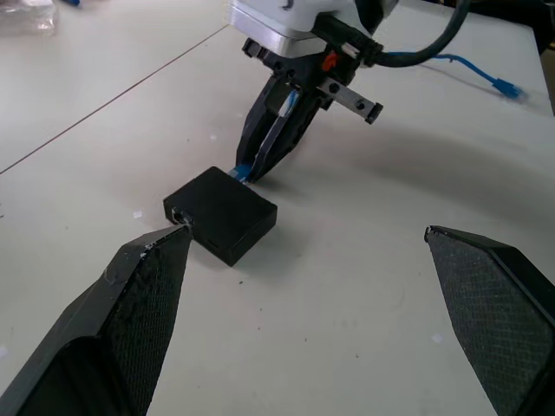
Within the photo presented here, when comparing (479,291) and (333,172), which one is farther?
(333,172)

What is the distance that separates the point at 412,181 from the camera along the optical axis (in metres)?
0.261

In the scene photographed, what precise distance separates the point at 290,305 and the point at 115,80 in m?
0.279

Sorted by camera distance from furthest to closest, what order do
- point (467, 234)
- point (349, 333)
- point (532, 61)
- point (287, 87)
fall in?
1. point (532, 61)
2. point (287, 87)
3. point (349, 333)
4. point (467, 234)

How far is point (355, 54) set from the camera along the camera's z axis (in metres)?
0.187

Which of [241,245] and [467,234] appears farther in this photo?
[241,245]

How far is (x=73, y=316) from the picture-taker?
6.1 centimetres

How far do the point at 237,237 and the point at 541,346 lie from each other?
0.498 ft

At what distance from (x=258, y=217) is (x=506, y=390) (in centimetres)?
15.2

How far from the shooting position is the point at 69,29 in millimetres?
383

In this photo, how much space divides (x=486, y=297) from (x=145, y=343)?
73 mm

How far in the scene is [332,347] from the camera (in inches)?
6.71

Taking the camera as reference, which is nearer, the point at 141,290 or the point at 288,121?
the point at 141,290

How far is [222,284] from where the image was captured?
19.0 centimetres

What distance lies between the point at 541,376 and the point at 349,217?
17.3 cm

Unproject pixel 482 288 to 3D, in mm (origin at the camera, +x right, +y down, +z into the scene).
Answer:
(45, 18, 75)

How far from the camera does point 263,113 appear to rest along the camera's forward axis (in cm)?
23.1

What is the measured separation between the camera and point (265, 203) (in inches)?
8.31

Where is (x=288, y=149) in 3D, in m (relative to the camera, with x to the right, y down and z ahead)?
(0.007, -0.042, 0.244)

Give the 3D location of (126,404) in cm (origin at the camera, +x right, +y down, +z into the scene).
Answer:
(-2.9, 3.7, 6.4)

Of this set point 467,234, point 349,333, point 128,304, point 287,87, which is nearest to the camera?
point 128,304

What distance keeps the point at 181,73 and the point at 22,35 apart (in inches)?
7.30

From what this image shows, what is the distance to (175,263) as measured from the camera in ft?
0.290
